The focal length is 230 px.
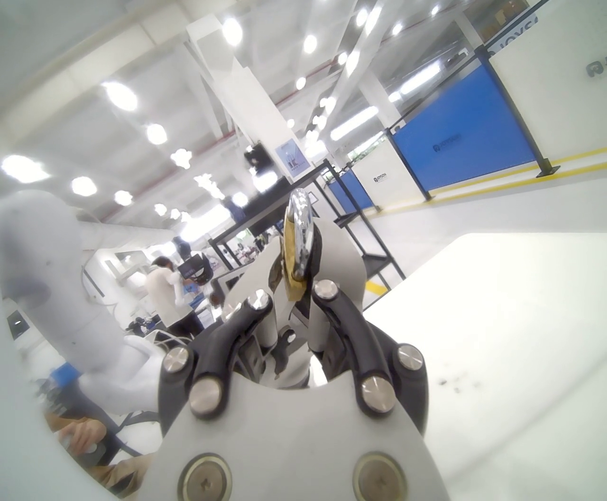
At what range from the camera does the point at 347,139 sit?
6.294 m

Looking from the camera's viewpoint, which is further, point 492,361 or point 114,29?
point 114,29

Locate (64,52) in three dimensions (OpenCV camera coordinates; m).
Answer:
(-2.574, -2.057, 2.173)

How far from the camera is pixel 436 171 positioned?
2747 millimetres

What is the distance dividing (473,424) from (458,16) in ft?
26.010

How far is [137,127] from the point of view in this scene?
3.585m

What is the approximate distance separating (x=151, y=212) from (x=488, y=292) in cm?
654.2

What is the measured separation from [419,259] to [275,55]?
415.1 cm

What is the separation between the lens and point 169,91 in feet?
11.036

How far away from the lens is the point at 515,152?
6.136ft

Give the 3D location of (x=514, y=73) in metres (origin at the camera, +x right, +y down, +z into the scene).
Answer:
(1.576, -1.222, 1.504)

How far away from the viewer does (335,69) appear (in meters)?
5.215

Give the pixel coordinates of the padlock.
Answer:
[290,277]

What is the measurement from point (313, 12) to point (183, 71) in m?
2.270

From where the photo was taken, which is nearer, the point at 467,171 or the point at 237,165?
the point at 467,171

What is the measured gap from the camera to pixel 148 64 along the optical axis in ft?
9.256

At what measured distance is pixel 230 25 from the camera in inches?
114.44

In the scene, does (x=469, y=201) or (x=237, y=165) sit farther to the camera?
(x=237, y=165)
